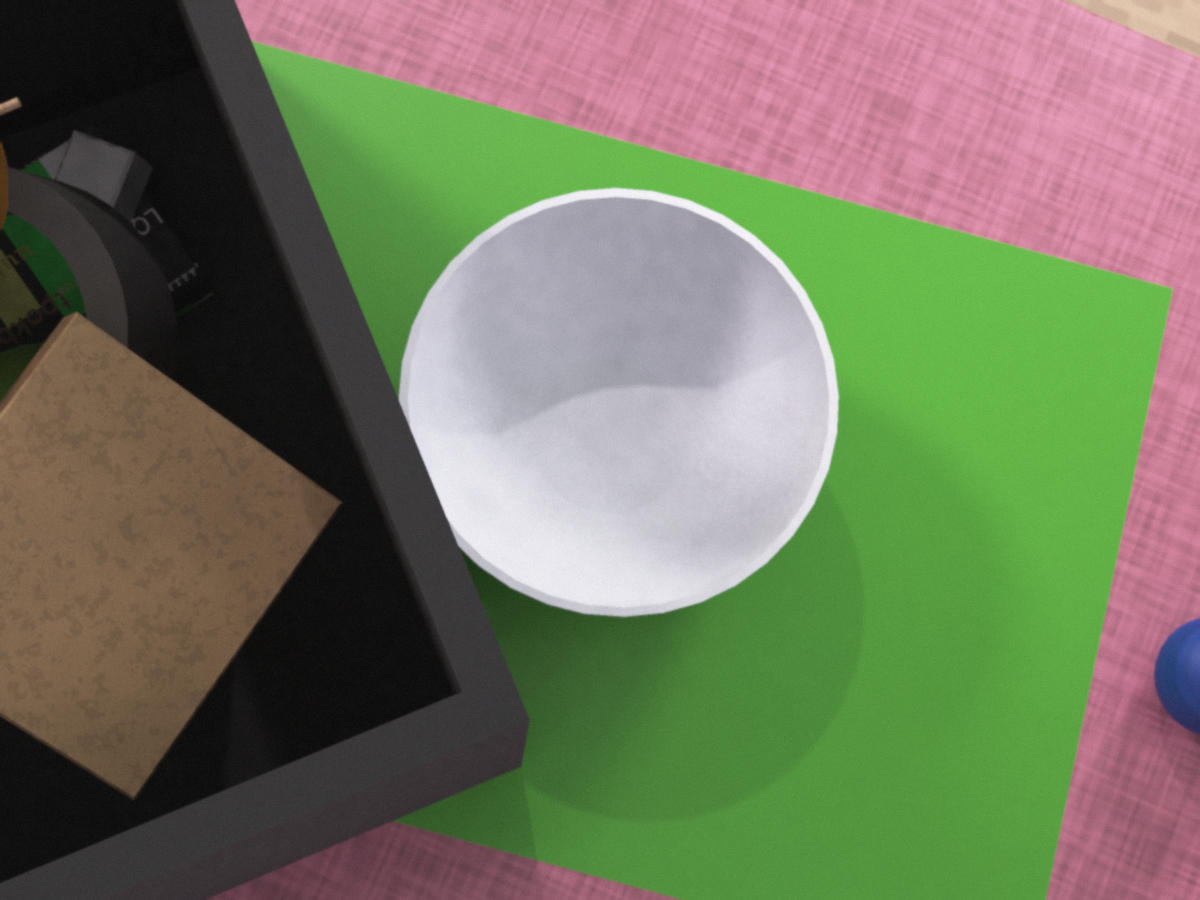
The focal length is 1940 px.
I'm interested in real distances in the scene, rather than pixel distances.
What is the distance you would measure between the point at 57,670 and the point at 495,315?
0.756ft

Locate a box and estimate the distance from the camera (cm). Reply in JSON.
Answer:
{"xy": [131, 551], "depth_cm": 52.7}

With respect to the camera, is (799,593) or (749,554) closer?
(749,554)

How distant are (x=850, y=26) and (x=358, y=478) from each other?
258 mm

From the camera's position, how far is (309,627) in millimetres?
688

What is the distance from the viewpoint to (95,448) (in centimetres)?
52.3

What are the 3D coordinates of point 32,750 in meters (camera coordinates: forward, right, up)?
(0.674, -0.197, -0.104)

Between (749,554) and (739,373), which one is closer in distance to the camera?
(749,554)

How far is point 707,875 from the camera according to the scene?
2.229 ft

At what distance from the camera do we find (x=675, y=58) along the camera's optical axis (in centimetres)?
74.4

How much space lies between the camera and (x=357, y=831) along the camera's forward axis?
647mm

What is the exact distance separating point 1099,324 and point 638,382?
17.6cm

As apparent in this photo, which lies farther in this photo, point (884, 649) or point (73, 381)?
point (884, 649)

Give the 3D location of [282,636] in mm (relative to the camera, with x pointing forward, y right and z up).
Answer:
(687, -112, -66)

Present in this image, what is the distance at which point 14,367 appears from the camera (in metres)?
0.626

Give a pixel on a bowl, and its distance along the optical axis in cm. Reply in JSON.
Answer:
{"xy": [620, 401], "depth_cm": 71.0}

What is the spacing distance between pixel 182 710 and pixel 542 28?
12.90 inches

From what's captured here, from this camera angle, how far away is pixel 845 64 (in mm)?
747

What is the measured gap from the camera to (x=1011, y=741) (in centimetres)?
69.5
